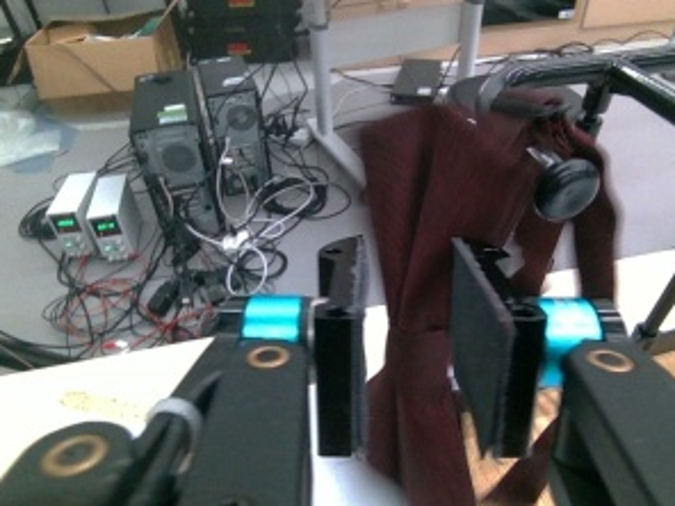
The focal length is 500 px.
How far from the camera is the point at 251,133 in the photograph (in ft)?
4.99

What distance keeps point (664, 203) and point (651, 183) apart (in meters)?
0.12

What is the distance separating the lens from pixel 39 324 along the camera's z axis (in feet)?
4.29

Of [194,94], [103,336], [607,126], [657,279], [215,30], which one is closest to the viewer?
[657,279]

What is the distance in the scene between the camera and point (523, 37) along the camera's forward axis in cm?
249.8

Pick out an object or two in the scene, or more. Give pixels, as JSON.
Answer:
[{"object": "dark red cloth", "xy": [425, 190]}]

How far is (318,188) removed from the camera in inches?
64.78

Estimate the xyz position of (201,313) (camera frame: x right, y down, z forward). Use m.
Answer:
(-0.342, 0.153, 1.270)

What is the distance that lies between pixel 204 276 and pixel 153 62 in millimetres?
1151

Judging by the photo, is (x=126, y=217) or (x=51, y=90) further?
(x=51, y=90)

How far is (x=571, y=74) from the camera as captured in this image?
0.464 ft

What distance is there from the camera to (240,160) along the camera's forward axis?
1557 millimetres

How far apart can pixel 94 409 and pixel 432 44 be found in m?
1.78

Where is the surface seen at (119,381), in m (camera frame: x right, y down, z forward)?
(-0.137, 0.082, 0.318)

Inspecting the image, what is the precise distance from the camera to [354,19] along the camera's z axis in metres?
1.62

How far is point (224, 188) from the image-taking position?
160.1cm

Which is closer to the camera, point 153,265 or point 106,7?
point 153,265

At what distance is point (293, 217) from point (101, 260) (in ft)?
1.86
